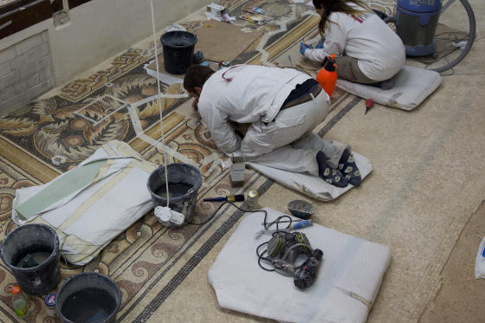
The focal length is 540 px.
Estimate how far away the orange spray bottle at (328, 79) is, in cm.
416.8
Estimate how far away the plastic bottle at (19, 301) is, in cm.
282.2
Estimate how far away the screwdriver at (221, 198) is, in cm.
336.7
